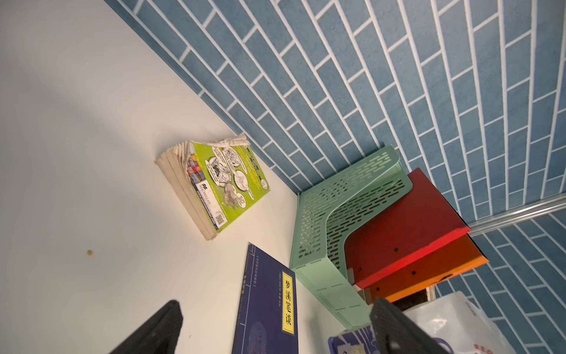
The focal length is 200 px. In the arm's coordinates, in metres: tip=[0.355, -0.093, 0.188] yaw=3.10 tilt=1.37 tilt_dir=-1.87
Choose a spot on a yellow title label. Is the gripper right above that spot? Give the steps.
Yellow title label: at (287, 305)
Where the gripper would land: (121, 345)
Gap right in the image ≈ 0.236 m
Gap up in the image ≈ 0.082 m
Image right, in the arm's axes = (cos(yaw), sin(yaw)) = (cos(3.10), sin(3.10)) = (-0.999, 0.042)
Image up, in the arm's axes = (-sin(yaw), cos(yaw)) = (-0.042, -0.999)
Move = gap right × image right + gap up × image up = 0.236 × (-0.999, 0.042) + 0.082 × (-0.042, -0.999) = (-0.239, -0.072) m
Goal = tip + move = (0.355, -0.093) + (-0.239, -0.072) = (0.116, -0.165) m
Distance to move = √((-0.239)² + (-0.072)²) = 0.250 m
Lined up (within 0.02 m)? 0.250 ≥ 0.02, so no
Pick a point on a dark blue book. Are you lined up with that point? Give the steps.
Dark blue book: at (266, 325)
Where the gripper would land: (121, 345)
Gap right in the image ≈ 0.181 m
Gap up in the image ≈ 0.044 m
Image right, in the arm's axes = (cos(yaw), sin(yaw)) = (cos(3.10), sin(3.10)) = (-0.999, 0.042)
Image up, in the arm's axes = (-sin(yaw), cos(yaw)) = (-0.042, -0.999)
Move = gap right × image right + gap up × image up = 0.181 × (-0.999, 0.042) + 0.044 × (-0.042, -0.999) = (-0.183, -0.036) m
Goal = tip + move = (0.355, -0.093) + (-0.183, -0.036) = (0.172, -0.129) m
Distance to move = √((-0.183)² + (-0.036)²) = 0.187 m
Lined up (within 0.02 m)? 0.187 ≥ 0.02, so no
